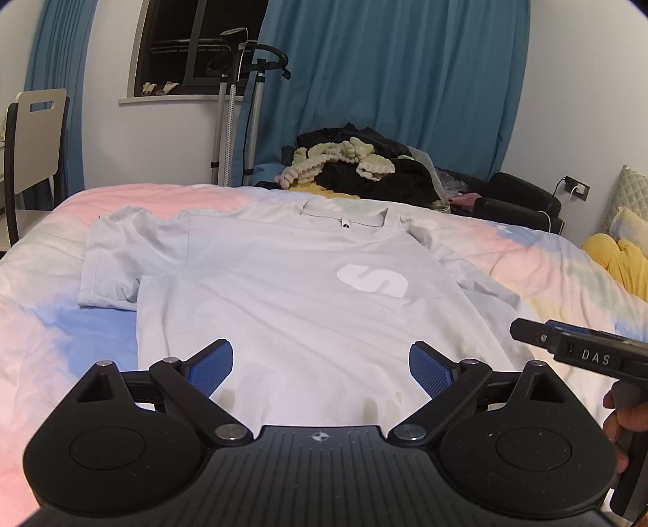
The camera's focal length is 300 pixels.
Q1. What's the depth of the point at (x=205, y=136) in this frame?
A: 271 centimeters
B: 139 centimeters
A1. B: 139 centimeters

Q2. Give me the range from the camera to the point at (x=542, y=177).
A: 33 centimeters
B: 68 centimeters
C: 141 centimeters
D: 293 centimeters
A2. C: 141 centimeters

Q3. Could you estimate how far the point at (x=156, y=130) is from the camera?
A: 131 centimeters
B: 270 centimeters
A3. A: 131 centimeters

